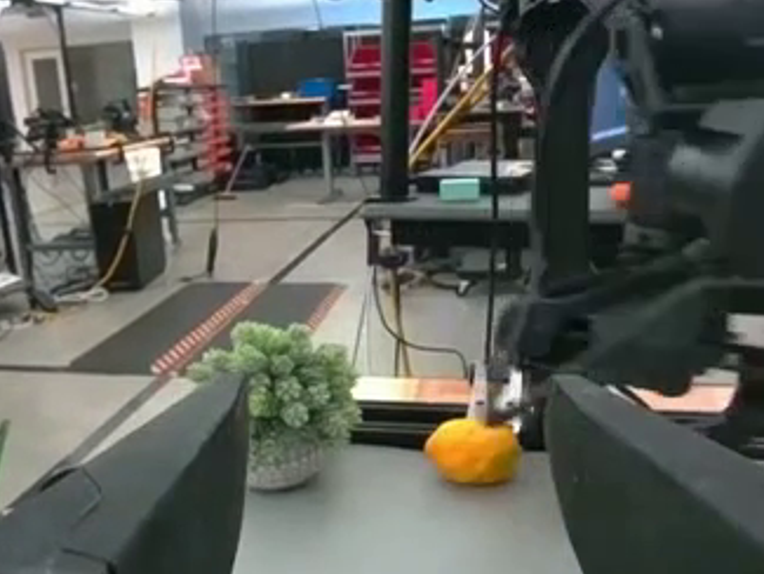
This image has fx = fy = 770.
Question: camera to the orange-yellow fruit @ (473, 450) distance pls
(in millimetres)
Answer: Depth: 637 mm.

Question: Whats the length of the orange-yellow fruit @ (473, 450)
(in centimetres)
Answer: That's around 7.9 cm.

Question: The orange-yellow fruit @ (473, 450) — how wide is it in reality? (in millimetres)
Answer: My estimate is 52 mm.

